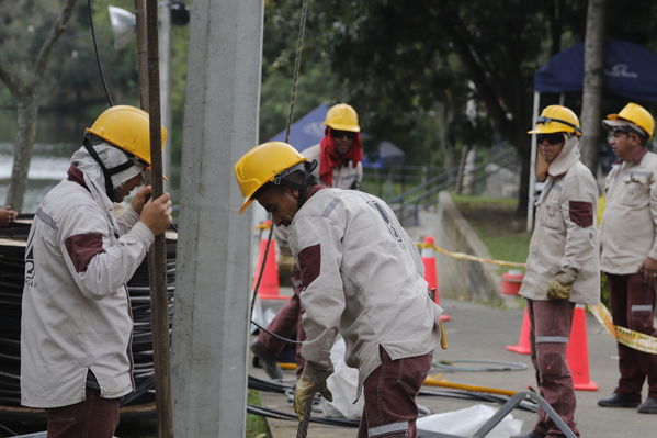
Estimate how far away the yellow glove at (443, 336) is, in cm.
733.7
